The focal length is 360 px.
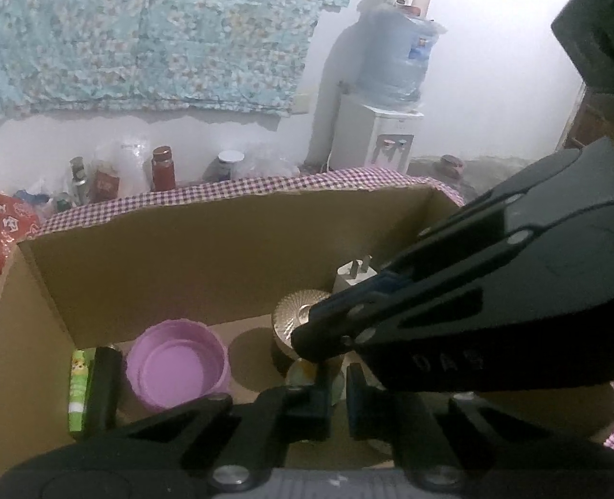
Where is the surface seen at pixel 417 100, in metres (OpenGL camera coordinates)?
(0.441, 0.621, -1.320)

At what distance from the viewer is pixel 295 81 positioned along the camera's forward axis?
1.306m

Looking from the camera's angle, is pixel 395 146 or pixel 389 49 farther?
pixel 395 146

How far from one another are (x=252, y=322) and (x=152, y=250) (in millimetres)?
107

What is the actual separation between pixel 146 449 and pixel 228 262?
0.201m

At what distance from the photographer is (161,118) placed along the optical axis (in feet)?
3.920

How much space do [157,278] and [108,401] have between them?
0.313ft

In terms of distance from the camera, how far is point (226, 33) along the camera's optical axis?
3.539ft

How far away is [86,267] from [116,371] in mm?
76

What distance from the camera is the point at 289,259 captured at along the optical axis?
0.902ft

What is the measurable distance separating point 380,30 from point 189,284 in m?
1.308

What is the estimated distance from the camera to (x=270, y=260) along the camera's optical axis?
27.0 centimetres

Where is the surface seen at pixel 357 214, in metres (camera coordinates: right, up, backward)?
(0.039, 0.027, -0.270)

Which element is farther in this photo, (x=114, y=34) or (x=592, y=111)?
(x=592, y=111)

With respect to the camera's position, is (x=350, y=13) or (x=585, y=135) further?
(x=585, y=135)

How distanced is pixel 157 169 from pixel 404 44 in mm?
1012

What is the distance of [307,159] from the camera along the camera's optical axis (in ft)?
5.186

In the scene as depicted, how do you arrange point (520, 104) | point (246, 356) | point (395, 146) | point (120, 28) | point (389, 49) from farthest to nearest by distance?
point (520, 104)
point (395, 146)
point (389, 49)
point (120, 28)
point (246, 356)

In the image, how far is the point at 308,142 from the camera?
1.524 metres

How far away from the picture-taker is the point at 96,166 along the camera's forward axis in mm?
1155

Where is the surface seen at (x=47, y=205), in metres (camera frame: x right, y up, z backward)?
(-0.890, 0.168, -0.969)

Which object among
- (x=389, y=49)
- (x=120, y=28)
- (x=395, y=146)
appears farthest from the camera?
(x=395, y=146)

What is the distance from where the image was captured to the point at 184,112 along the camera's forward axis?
122.1 cm
